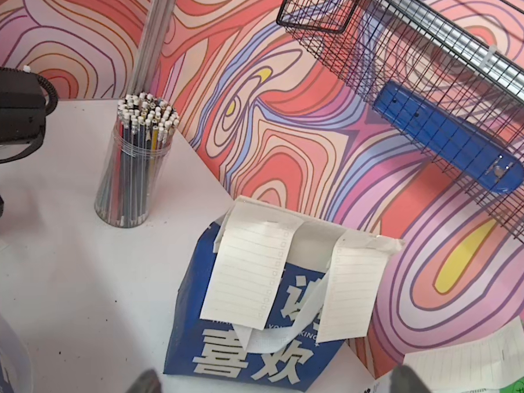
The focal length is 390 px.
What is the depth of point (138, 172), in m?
0.56
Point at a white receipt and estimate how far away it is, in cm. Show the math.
Position in the image: (258, 235)
Edge pixels: (217, 256), (281, 277)
Apparent size = √((281 − 217)² + (277 − 256)²) = 67 px
Actual size ≈ 6.9 cm
Distance from the camera = focal length × actual size / apparent size = 390 × 6.9 / 67 = 40.2 cm
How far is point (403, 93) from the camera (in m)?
0.38
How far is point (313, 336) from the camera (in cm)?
48.3
